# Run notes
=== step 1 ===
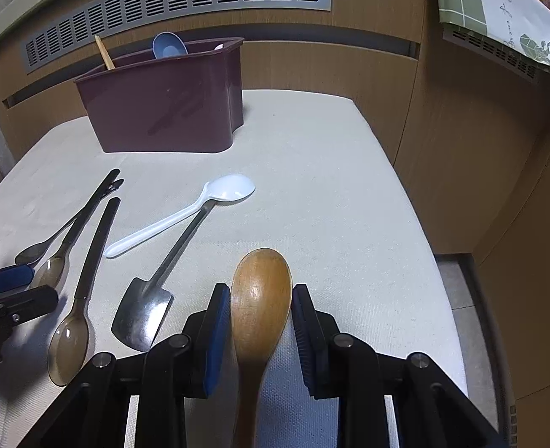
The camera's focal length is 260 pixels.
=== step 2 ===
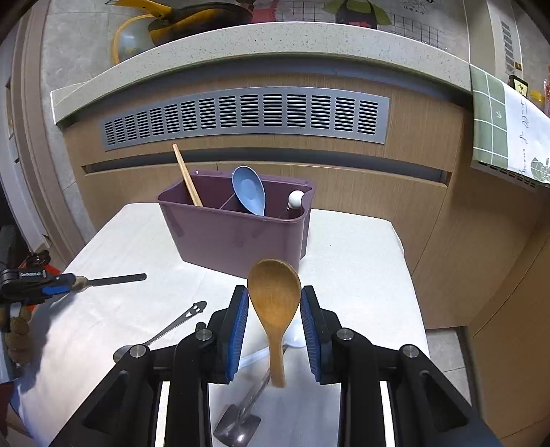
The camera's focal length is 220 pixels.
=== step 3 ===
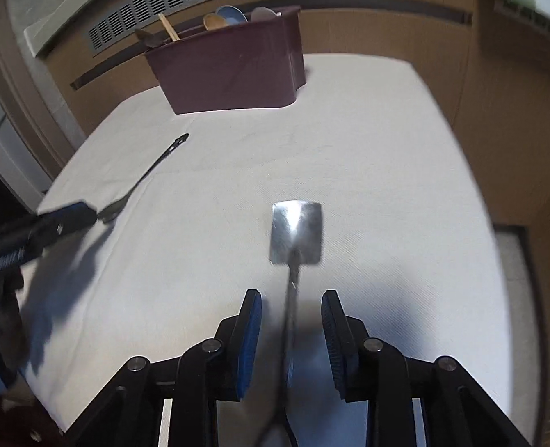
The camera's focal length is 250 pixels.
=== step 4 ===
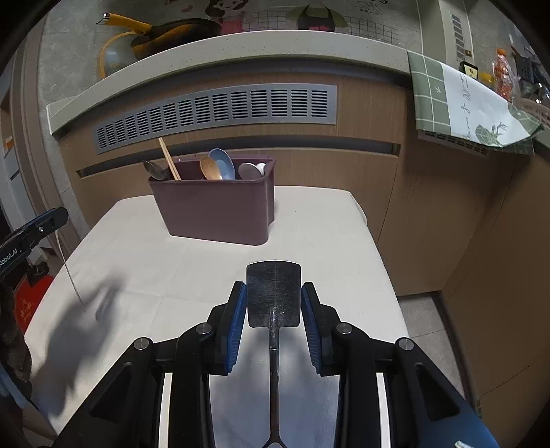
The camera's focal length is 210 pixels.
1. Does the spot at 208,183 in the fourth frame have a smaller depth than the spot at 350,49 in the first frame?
yes
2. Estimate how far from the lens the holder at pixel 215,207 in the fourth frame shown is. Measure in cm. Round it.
27
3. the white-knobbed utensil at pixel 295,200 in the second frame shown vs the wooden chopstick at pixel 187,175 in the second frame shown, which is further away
wooden chopstick
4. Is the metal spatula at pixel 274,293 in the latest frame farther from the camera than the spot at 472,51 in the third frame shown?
no
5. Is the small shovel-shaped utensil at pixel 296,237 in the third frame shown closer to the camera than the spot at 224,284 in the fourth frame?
yes
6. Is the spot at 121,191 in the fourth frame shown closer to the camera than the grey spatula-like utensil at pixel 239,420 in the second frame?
no
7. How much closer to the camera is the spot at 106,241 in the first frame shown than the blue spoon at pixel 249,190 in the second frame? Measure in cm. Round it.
10
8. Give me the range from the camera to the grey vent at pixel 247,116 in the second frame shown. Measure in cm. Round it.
33
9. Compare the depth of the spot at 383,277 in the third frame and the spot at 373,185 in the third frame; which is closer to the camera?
spot at 383,277 in the third frame
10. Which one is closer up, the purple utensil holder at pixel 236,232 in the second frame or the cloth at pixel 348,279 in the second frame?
purple utensil holder
